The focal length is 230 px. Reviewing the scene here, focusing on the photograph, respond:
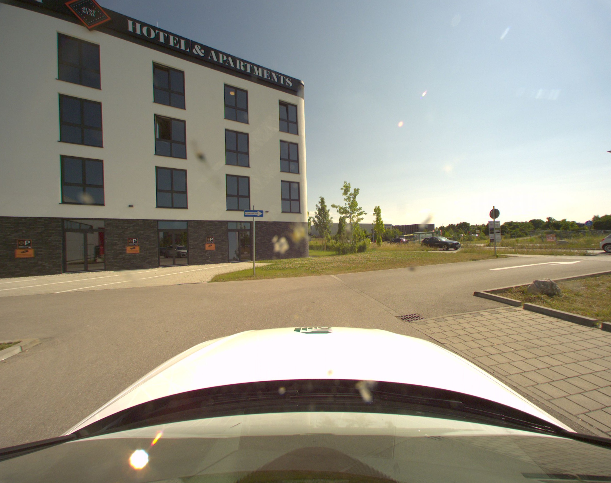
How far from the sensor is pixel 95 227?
502 inches

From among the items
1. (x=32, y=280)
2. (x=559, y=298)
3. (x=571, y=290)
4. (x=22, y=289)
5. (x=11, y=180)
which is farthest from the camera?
(x=11, y=180)

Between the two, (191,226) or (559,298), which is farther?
(191,226)

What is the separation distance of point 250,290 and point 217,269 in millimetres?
6071

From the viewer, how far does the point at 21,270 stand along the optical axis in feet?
36.3

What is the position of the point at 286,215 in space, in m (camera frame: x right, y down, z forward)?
(-1.87, -1.88, 18.05)

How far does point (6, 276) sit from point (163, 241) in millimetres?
6460

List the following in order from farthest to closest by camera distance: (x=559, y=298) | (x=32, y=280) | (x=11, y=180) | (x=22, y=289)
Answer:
(x=11, y=180)
(x=32, y=280)
(x=22, y=289)
(x=559, y=298)

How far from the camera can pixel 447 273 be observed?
28.6ft

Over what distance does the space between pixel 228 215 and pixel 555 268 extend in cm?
1666

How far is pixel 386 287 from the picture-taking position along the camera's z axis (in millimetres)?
7001

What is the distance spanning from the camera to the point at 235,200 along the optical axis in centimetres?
1656

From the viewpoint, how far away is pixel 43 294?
6.95 m

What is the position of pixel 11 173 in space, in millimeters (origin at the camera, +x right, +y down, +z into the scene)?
(-14325, -3180, 10995)

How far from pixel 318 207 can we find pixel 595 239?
22.6 metres

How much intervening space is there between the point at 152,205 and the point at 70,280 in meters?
5.46

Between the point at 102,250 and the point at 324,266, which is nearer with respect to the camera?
the point at 324,266

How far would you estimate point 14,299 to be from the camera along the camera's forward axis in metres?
6.53

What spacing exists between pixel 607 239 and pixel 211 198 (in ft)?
85.4

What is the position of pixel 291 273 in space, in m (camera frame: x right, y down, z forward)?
(-0.81, 1.46, 10.09)

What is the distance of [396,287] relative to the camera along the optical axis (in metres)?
6.88

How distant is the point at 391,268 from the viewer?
10592 millimetres

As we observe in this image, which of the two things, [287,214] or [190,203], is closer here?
[190,203]
